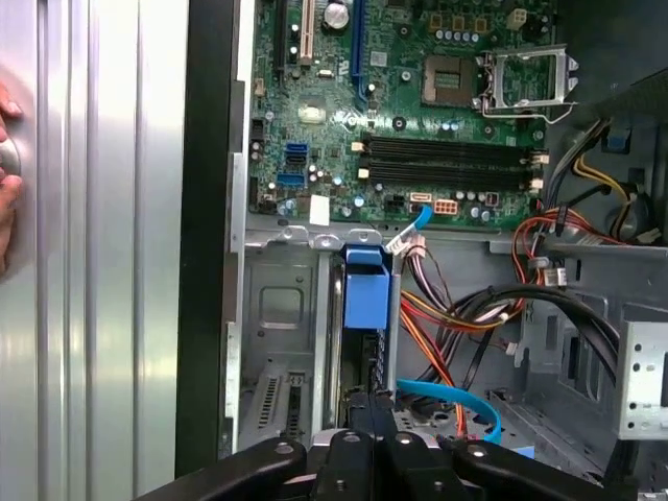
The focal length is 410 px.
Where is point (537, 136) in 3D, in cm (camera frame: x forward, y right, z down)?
(34.6, 17.1, -10.1)

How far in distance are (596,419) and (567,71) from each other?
25.8cm

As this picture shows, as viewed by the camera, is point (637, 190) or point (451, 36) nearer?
point (451, 36)

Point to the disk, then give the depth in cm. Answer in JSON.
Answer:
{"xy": [365, 287], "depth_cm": 20.1}

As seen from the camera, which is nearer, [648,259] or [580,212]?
[648,259]

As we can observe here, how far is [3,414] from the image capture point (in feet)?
1.133

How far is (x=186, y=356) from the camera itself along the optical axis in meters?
0.180

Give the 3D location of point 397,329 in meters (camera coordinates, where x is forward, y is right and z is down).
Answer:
(0.213, 0.032, 0.038)

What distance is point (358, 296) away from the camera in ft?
0.659

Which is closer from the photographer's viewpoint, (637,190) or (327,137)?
(327,137)

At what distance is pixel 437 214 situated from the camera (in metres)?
0.343

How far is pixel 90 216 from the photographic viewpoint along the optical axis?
1.129 ft

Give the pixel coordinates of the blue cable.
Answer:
[449,395]

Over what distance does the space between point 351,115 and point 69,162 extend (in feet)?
0.780

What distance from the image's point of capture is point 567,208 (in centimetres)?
31.6

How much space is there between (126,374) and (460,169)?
331 millimetres

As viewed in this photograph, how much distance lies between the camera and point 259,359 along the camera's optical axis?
355 millimetres

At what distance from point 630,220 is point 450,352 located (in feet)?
0.692

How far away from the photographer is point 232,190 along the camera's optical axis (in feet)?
0.604
